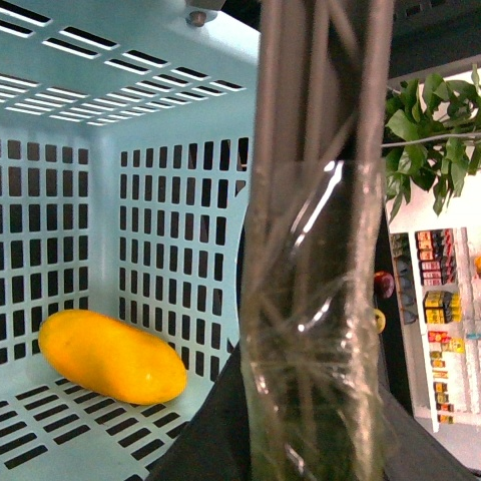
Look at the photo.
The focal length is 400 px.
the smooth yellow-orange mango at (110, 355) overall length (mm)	124
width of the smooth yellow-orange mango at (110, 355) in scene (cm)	6
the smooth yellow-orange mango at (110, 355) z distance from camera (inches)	12
